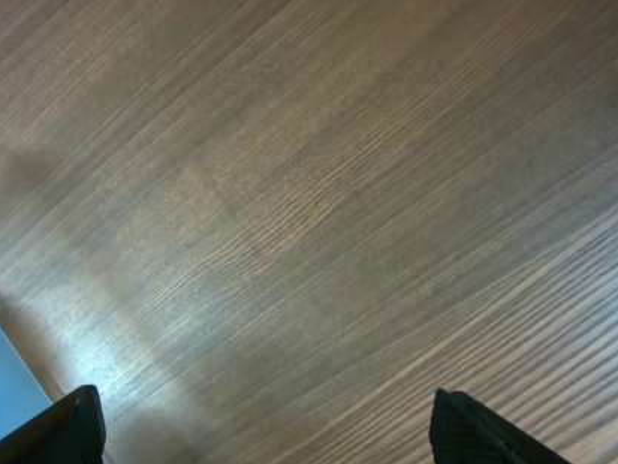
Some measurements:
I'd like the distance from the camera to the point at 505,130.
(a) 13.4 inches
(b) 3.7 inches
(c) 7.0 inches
(a) 13.4 inches
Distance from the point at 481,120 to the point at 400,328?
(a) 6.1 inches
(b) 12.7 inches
(a) 6.1 inches
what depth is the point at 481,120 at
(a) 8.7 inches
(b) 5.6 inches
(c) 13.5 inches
(c) 13.5 inches
